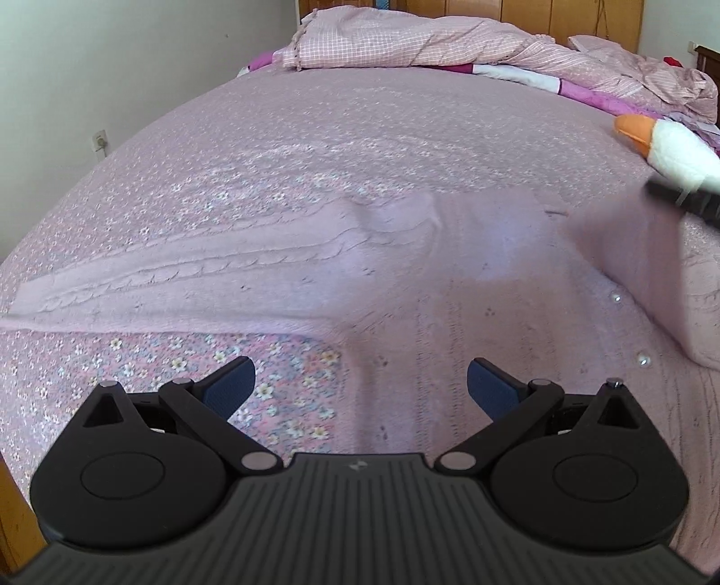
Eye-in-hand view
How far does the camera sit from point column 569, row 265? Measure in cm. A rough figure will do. 28 centimeters.
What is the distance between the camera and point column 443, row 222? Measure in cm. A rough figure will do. 33 centimeters.
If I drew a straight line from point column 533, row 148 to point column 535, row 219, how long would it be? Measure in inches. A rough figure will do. 9 inches.
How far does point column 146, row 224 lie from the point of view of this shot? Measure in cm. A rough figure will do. 35 centimeters.
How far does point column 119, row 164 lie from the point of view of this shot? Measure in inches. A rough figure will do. 19 inches.
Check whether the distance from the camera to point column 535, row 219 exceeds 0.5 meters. Nope.
